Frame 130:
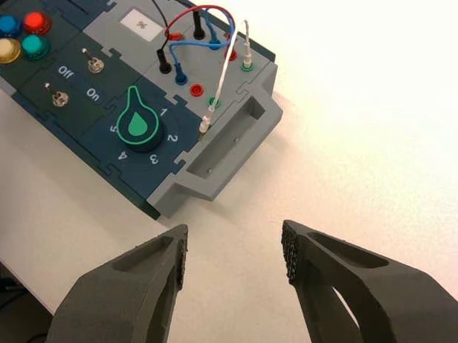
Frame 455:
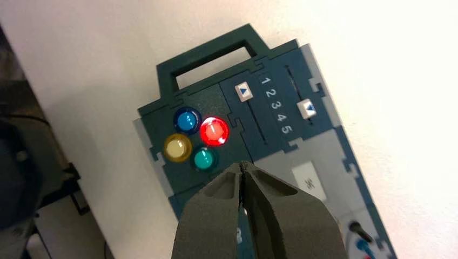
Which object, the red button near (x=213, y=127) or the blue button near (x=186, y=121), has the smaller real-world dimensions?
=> The blue button.
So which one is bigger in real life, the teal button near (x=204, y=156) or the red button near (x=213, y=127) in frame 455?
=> The red button.
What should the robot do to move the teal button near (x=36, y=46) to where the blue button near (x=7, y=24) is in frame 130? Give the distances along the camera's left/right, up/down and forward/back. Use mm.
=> Left 40 millimetres, up 31 millimetres, forward 10 millimetres.
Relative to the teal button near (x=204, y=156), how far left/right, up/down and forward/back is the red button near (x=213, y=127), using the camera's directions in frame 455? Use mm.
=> Right 11 millimetres, up 33 millimetres, back 0 millimetres.
